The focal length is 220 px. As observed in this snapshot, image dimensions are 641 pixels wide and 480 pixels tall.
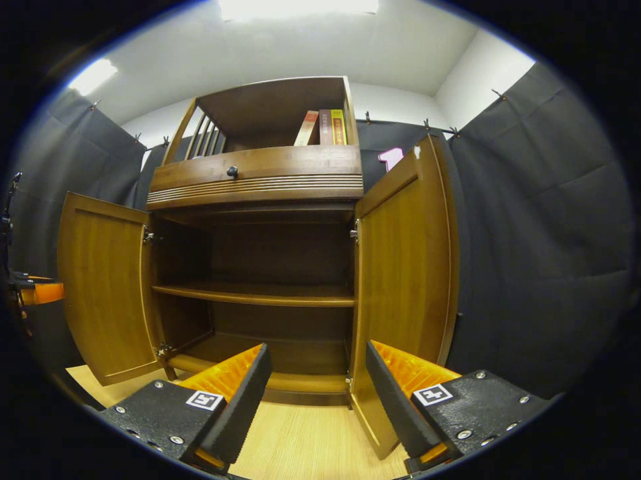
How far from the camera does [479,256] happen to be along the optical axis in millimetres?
860

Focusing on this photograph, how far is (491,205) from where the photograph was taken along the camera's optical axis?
78.2cm

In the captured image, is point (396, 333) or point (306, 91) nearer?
point (396, 333)

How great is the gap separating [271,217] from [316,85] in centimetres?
59.6

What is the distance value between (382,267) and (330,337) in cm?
62.8

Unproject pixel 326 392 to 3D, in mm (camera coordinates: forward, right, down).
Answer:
(432, 24, 458)

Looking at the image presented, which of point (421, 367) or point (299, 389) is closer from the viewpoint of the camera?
point (421, 367)

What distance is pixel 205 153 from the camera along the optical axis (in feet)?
2.574

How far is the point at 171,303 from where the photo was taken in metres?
0.536

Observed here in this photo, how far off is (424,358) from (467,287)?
3.205ft

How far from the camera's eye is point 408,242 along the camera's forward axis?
0.732 feet

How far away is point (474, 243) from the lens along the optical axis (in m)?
0.900

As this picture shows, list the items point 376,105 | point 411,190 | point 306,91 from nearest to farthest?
point 411,190 → point 306,91 → point 376,105

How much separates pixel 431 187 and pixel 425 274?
0.091 metres

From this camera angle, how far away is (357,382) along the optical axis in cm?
37.9

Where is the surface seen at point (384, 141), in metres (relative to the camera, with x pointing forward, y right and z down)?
(1.070, 0.371, -0.639)

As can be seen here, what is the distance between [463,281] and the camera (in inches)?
34.79

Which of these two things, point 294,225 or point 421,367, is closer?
point 421,367

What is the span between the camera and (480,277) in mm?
829

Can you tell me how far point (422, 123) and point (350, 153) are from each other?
1093mm

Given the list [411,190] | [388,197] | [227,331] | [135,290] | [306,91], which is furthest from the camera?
[227,331]

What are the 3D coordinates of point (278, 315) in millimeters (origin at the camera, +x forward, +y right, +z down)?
(806, -167, 349)

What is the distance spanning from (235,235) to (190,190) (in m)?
0.386
